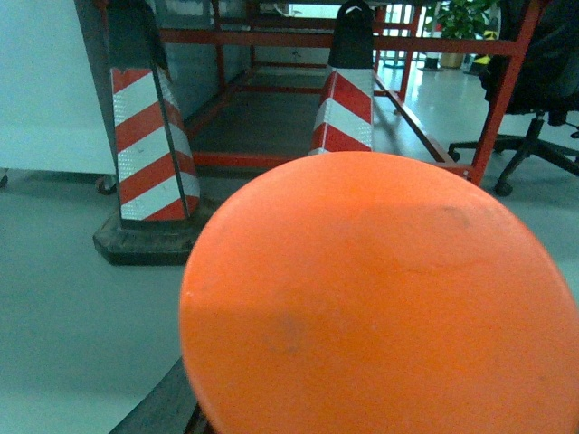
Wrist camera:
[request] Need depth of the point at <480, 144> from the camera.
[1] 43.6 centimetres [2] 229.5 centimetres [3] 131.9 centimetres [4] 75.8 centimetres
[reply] 3
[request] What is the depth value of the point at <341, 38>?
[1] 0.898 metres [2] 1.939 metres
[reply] 1
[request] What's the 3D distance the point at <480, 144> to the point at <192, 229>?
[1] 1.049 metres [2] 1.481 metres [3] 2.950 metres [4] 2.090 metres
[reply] 1
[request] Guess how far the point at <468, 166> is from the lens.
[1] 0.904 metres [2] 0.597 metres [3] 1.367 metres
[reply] 3
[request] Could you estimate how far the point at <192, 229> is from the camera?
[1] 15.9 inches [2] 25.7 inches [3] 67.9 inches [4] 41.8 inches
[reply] 4
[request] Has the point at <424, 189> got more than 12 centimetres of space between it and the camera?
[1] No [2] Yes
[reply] 1
